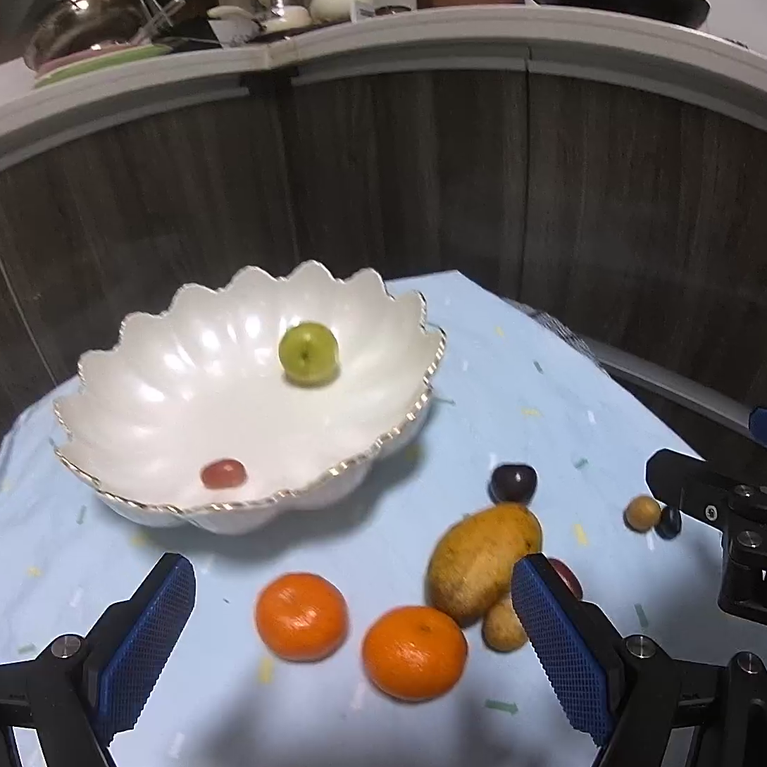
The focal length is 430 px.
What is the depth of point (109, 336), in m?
0.487
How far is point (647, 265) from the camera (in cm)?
35.4
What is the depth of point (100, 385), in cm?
31.1
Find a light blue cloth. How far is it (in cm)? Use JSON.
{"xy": [226, 737], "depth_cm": 16.7}
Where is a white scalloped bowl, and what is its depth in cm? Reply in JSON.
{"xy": [191, 388], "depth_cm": 36.4}
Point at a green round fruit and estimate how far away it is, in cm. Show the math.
Position in the image: (308, 346)
Edge pixels: (308, 322), (308, 386)
Span in pixels = 386 - 322 = 64 px
True span ~ 5.1 cm
Depth = focal length * true span / span in pixels = 430 * 5.1 / 64 = 34.3 cm
